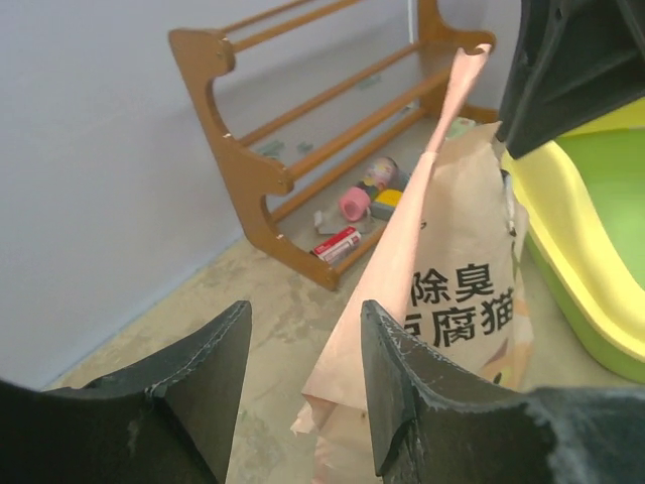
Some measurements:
**Roughly how far is the spot at pixel (x=70, y=189) from the spot at pixel (x=54, y=161) in the actual scene?
A. 8 cm
B. 5 cm
C. 2 cm
D. 3 cm**
D.

**Give me the difference in range between the spot at pixel (x=22, y=237) and the spot at pixel (x=171, y=403), the first being farther.
A. 36 cm
B. 4 cm
C. 8 cm
D. 17 cm**
A.

**Please compute the straight-line distance between the spot at pixel (x=554, y=381) and the spot at pixel (x=171, y=403).
A. 283 cm
B. 40 cm
C. 148 cm
D. 77 cm**
B.

**which one is more distant the spot at pixel (x=242, y=262) or the spot at pixel (x=554, y=381)
A. the spot at pixel (x=242, y=262)
B. the spot at pixel (x=554, y=381)**
A.

**Checking: how far is the spot at pixel (x=70, y=189) from my camera right now?
A. 45 cm
B. 16 cm
C. 10 cm
D. 27 cm**
A.

